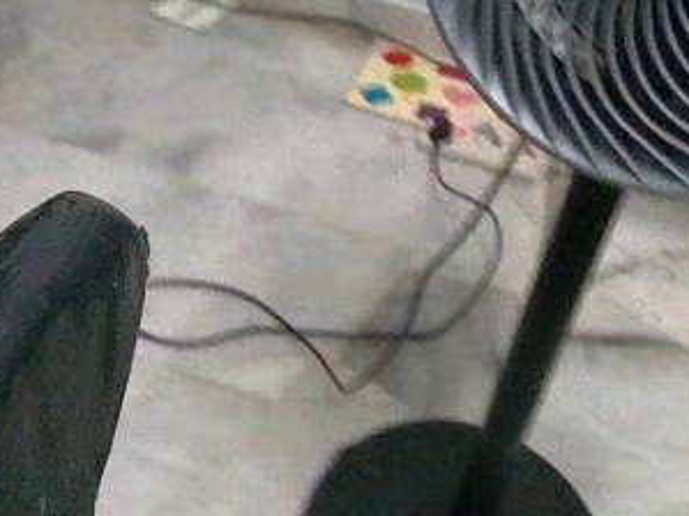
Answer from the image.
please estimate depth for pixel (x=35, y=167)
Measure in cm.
119.2 cm

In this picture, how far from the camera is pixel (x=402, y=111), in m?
1.354 m

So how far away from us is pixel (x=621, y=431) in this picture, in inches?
39.9 in

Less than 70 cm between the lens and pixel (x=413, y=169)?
no

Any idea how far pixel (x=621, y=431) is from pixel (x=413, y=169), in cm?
45.4 cm

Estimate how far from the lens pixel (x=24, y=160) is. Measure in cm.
119.6 cm

